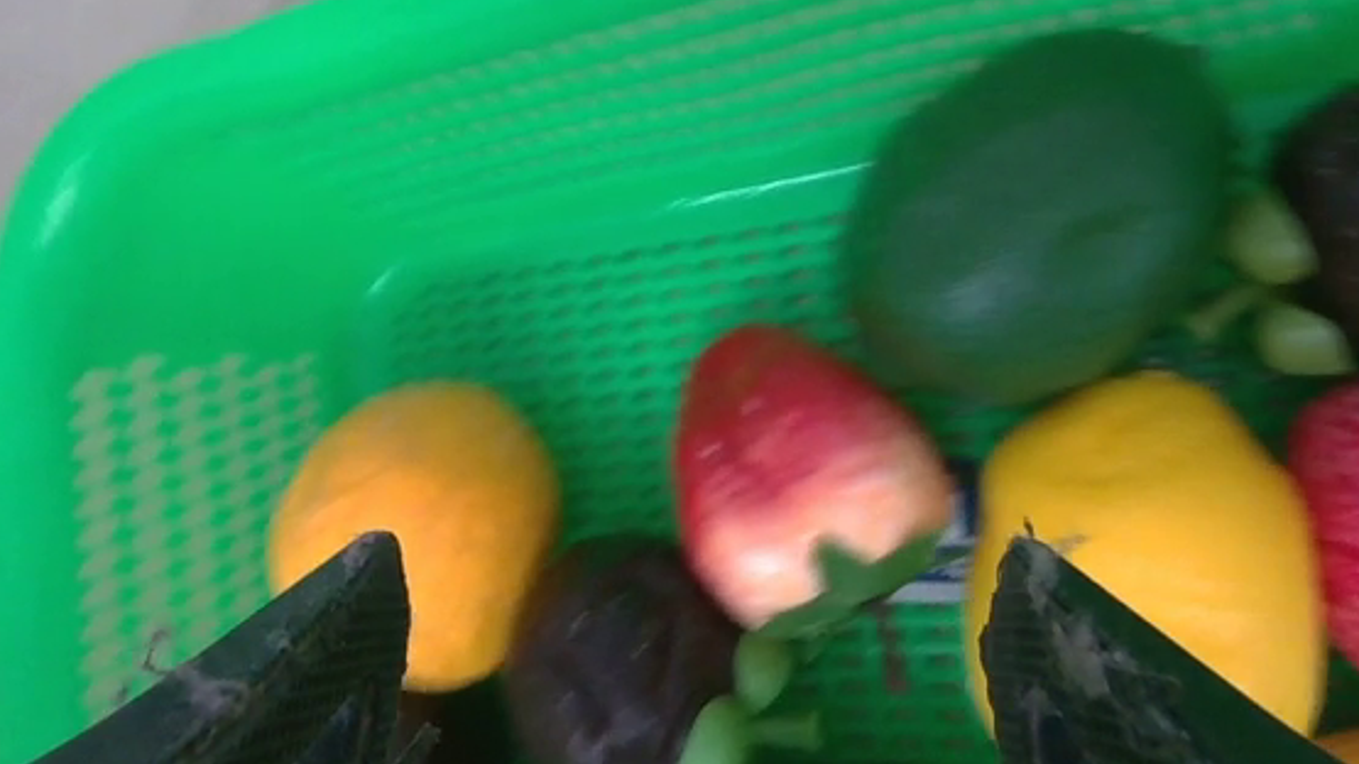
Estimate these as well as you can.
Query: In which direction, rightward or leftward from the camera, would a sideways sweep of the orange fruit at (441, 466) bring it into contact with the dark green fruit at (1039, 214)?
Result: Rightward.
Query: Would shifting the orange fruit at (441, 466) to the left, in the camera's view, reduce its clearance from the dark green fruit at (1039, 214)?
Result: No.
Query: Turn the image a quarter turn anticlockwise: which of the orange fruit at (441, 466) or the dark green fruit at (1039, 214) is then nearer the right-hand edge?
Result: The orange fruit.
